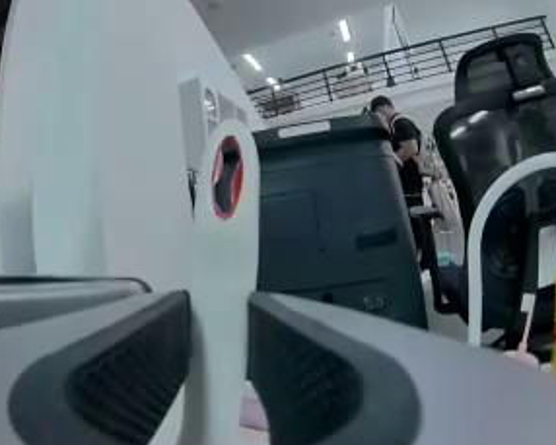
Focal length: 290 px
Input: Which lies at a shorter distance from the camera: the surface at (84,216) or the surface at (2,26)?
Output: the surface at (84,216)
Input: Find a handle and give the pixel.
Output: (212,261)
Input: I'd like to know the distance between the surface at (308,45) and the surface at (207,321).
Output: approximately 691.7cm
